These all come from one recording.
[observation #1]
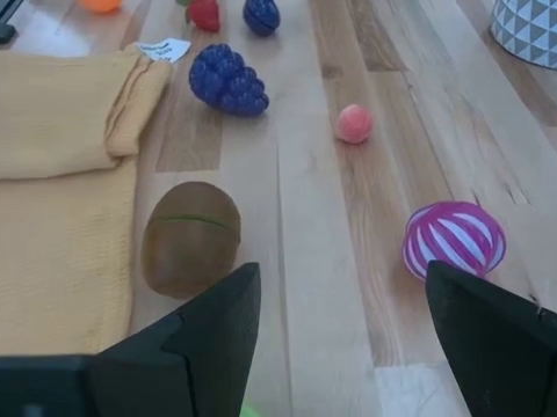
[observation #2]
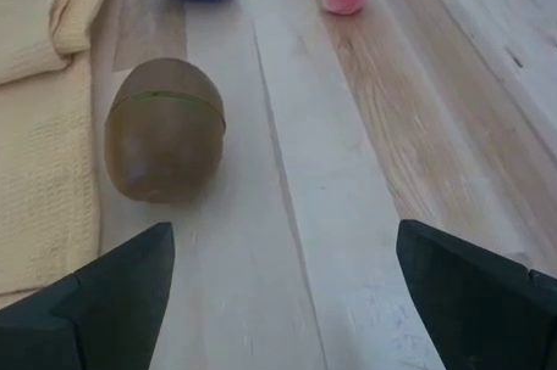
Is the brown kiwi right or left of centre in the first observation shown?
left
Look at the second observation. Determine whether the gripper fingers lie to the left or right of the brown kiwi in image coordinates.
right
